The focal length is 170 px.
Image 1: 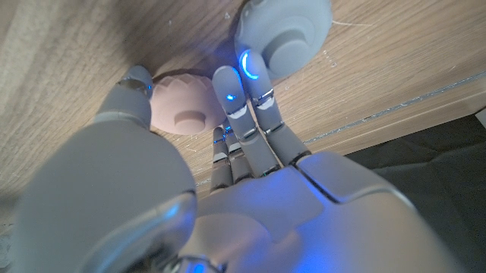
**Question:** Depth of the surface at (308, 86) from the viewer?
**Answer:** 177 millimeters.

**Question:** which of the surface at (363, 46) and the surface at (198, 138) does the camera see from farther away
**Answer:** The surface at (198, 138).

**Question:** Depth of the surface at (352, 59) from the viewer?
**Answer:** 154 millimeters.

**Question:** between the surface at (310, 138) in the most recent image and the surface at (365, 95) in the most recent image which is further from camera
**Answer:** The surface at (310, 138) in the most recent image.

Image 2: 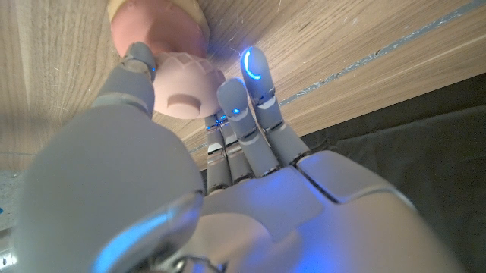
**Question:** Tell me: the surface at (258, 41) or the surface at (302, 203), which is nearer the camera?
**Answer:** The surface at (302, 203).

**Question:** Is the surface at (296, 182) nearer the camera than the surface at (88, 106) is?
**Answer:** Yes.

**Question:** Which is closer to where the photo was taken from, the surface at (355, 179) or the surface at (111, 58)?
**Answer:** The surface at (355, 179).

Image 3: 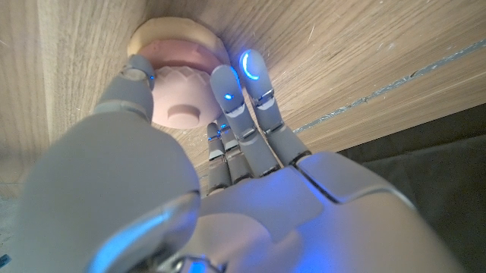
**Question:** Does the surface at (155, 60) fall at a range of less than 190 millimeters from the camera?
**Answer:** Yes.

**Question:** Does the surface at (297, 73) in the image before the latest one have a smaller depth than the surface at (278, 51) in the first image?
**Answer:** No.

